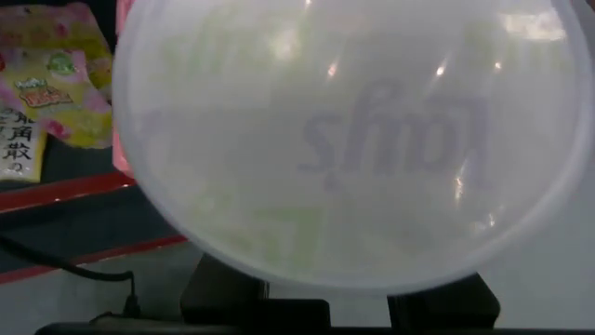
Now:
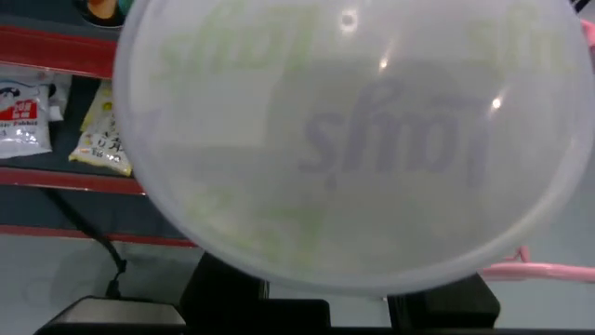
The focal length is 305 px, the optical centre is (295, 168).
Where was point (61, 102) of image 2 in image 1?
out of view
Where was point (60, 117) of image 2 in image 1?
out of view
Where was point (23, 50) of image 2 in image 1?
out of view
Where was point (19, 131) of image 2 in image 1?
out of view
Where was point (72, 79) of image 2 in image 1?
out of view
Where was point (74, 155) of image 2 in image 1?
out of view
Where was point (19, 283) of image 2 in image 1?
out of view
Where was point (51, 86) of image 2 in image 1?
out of view
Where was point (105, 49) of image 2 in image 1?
out of view
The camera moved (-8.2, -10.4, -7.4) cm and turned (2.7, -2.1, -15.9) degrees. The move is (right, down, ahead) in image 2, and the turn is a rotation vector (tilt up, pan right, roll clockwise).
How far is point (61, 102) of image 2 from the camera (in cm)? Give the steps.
In image 1: out of view, so can't triangulate
Depth by eye ≈ 70.0 cm
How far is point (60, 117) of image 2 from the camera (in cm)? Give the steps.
In image 1: out of view, so can't triangulate
Depth by eye ≈ 67.9 cm
